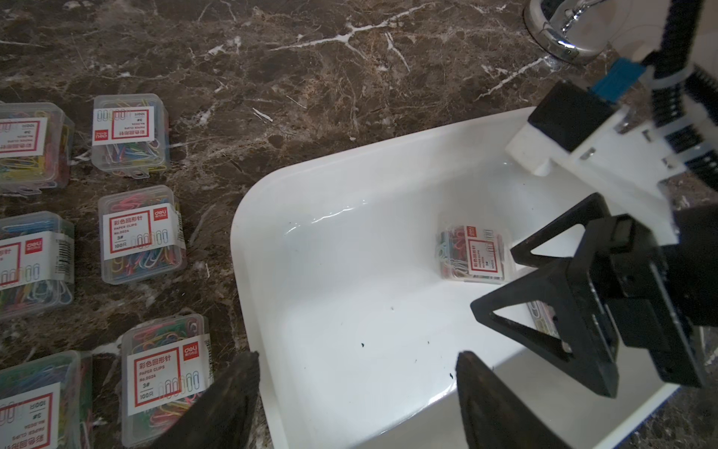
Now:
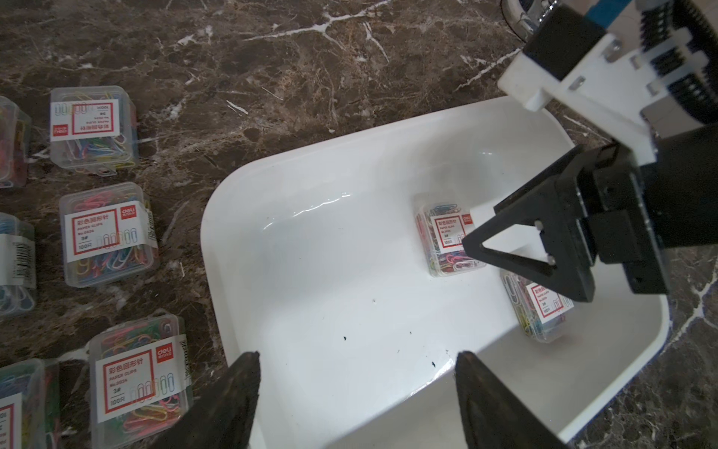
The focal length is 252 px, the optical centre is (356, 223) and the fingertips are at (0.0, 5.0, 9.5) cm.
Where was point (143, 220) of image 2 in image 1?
[174, 222]
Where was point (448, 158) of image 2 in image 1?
[468, 168]
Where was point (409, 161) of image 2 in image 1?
[428, 170]
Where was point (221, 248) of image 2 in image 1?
[249, 251]
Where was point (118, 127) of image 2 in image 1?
[153, 132]
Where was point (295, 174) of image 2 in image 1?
[318, 182]
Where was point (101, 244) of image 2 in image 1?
[135, 243]
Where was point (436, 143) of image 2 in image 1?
[456, 153]
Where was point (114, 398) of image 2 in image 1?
[143, 392]
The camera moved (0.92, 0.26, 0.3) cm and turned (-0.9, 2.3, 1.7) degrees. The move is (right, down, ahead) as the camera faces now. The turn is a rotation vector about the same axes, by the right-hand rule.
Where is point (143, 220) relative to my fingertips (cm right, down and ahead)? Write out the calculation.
Match in image 1: (174, 222)
Lens distortion: small
Corrected for the turn = (174, 222) rotated by (0.9, -2.3, -1.7) degrees = (158, 224)
Parallax in x = 158 - 143 = 15 px
Pixels from centre = 158 - 356 = -198 px
Depth = (focal length · move right - pixels from centre · move ahead) / parallax = (252 · 0.92 - (-198) · 0.3) / 15 = (231.84 - (-59.4)) / 15 = 291.24 / 15 = 19.4 cm
Right of the camera = (x - centre x) · depth / focal length = (143 - 356) · 19.4 / 252 = -16.4 cm
Down from the camera = (y - centre y) · depth / focal length = (220 - 223) · 19.4 / 252 = -0.2 cm
Offset = (right, down, depth) - fingertips = (-16.4, -0.2, 19.4) - (0.0, 5.0, 9.5) = (-16.4, -5.2, 9.9) cm
If I closed now, would that point be between the fingertips? no
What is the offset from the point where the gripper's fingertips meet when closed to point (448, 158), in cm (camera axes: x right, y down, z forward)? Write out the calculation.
Match in image 1: (468, 168)
Lens distortion: small
Corrected for the turn = (468, 168) rotated by (0.9, -2.3, -1.7) degrees = (455, 162)
Parallax in x = 455 - 448 = 7 px, too small to triangulate
Depth by eye ≈ 30.3 cm
Right of the camera ≈ 11.2 cm
Down from the camera ≈ -7.4 cm
Offset = (right, down, depth) - fingertips = (11.2, -7.4, 30.3) - (0.0, 5.0, 9.5) = (11.2, -12.4, 20.8) cm
If I closed now, would that point be between the fingertips? no
